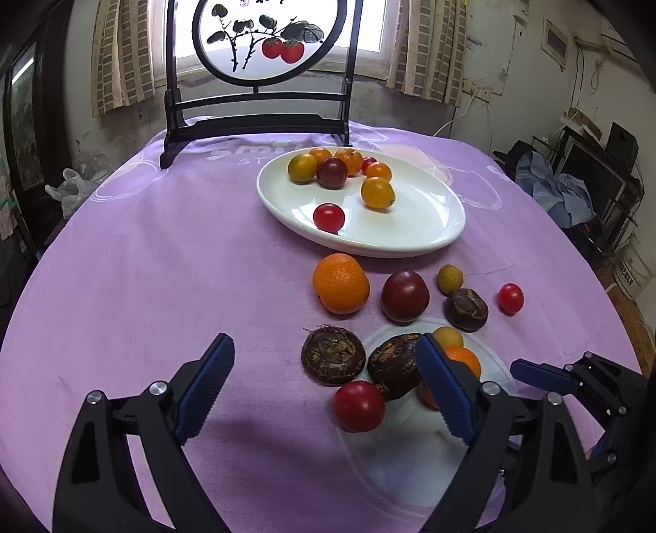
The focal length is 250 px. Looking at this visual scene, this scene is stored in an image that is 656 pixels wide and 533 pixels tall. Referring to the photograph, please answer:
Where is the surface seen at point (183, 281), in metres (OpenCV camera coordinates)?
(-0.125, 0.010, 0.200)

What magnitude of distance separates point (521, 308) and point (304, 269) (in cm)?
22.3

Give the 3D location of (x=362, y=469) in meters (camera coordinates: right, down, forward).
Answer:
(0.023, 0.120, 0.116)

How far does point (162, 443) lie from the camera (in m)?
0.045

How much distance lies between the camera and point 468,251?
10.56 inches

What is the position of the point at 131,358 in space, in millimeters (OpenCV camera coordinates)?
(-148, 68, 142)

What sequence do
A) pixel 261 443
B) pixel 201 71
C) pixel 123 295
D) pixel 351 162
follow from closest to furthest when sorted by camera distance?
pixel 261 443 < pixel 123 295 < pixel 351 162 < pixel 201 71

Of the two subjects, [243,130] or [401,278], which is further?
[243,130]

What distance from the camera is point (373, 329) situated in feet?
0.619

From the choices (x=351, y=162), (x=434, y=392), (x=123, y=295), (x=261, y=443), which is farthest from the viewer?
(x=351, y=162)

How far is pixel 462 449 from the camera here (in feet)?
0.399

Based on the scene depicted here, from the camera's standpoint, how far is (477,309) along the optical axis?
0.594 feet

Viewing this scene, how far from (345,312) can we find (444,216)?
0.199m

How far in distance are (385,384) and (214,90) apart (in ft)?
3.808

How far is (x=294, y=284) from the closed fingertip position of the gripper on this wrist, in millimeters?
88

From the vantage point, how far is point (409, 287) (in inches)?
6.99

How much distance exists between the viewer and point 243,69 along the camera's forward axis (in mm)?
335

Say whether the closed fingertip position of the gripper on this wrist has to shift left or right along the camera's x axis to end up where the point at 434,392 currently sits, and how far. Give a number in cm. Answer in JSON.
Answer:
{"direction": "right", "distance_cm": 4.6}

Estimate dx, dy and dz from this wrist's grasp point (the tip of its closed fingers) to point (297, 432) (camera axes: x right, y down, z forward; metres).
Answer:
(-0.016, 0.065, 0.000)

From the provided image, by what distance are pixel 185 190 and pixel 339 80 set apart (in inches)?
35.54

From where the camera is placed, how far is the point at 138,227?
0.785 ft

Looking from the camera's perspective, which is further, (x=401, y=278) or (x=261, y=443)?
(x=401, y=278)

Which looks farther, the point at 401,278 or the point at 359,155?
the point at 359,155

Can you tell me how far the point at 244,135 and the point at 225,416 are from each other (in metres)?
0.496

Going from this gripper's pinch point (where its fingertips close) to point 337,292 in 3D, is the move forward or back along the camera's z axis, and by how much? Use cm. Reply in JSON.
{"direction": "forward", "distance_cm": 4.2}

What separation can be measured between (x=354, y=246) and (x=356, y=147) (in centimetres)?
34.4

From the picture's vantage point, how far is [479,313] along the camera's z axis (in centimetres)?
18.1
